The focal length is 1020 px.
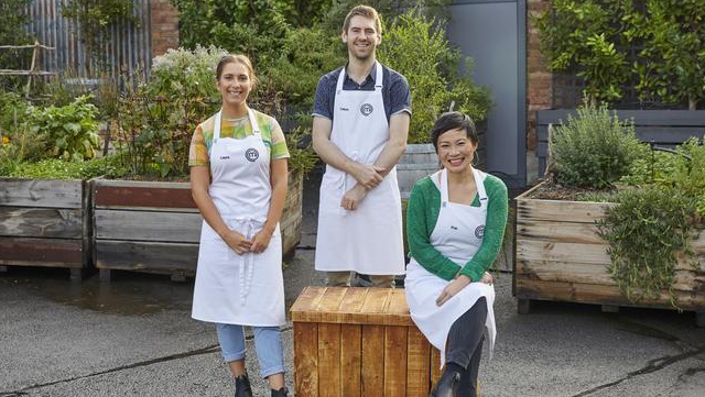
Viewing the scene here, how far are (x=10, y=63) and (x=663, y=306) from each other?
1042 cm

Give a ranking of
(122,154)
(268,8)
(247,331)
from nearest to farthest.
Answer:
(247,331), (122,154), (268,8)

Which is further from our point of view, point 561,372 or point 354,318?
point 561,372

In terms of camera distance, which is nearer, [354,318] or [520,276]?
[354,318]

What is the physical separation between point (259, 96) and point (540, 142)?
9.96 ft

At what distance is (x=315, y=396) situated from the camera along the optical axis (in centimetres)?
420

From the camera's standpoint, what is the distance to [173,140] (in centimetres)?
680

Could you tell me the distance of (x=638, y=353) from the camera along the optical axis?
5.24m

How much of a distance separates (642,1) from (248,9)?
4.36 meters

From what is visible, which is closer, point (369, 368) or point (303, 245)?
point (369, 368)

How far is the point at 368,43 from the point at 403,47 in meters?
3.13

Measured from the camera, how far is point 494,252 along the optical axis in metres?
4.09

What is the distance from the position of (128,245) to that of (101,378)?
6.22 ft

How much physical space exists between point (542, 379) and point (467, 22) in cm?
664

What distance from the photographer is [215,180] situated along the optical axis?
4.33 metres

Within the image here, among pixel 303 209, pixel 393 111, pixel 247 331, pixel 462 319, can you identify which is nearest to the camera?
pixel 462 319

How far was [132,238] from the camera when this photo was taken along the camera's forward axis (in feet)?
21.8

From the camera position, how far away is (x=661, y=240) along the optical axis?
5443mm

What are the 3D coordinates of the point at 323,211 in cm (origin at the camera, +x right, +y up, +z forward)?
(-14, -6, 491)

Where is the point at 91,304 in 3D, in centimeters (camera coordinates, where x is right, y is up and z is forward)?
(-161, -65, 634)

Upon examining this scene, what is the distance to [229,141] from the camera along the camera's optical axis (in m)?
4.28

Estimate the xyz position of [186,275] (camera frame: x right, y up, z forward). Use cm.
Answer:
(-108, -50, 668)

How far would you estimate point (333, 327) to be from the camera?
416 cm
